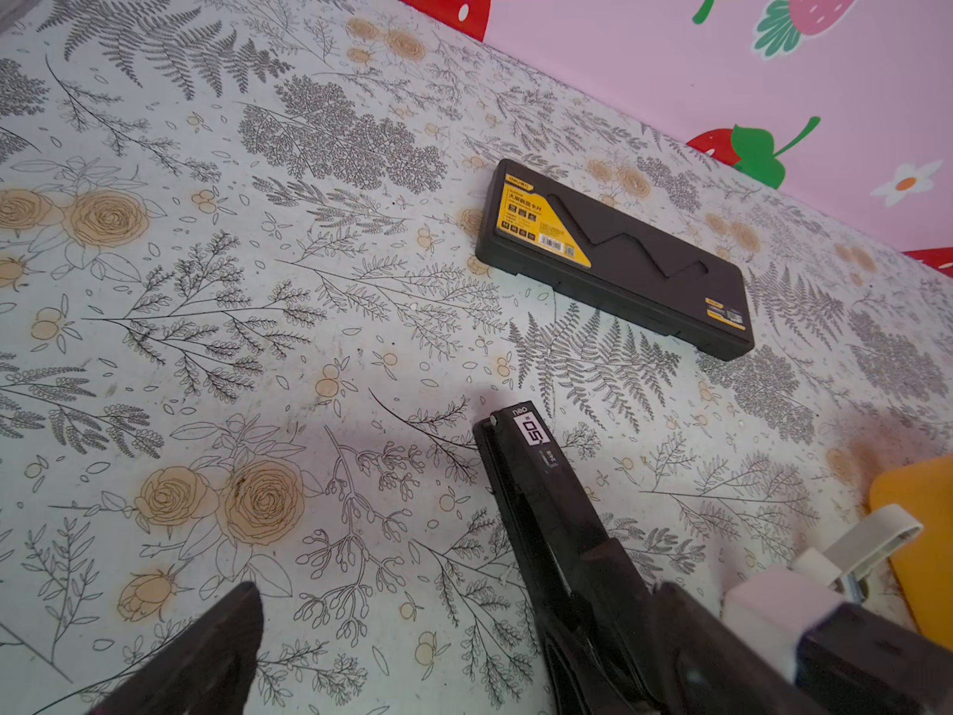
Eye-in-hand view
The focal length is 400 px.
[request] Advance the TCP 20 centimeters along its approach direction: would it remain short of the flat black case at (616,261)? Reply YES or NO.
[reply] YES
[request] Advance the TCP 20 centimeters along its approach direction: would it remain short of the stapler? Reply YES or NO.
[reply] NO
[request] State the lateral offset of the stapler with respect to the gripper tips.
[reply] right by 3.9 centimeters
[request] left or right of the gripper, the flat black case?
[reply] right
